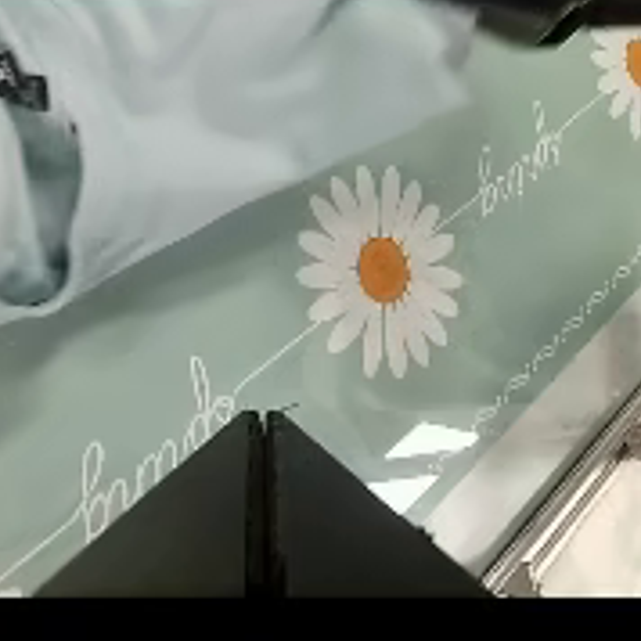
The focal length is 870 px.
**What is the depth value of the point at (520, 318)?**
I'd estimate 55.9 cm.

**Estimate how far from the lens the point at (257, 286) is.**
I'd estimate 44.0 cm.

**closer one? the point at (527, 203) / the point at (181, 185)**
Looks like the point at (181, 185).

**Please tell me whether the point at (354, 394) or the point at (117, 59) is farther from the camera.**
It would be the point at (354, 394).

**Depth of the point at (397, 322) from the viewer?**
49.6 cm from the camera.

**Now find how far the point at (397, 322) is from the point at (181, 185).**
Roughly 15.1 cm in a straight line.

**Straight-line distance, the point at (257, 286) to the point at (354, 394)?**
About 8.3 cm.

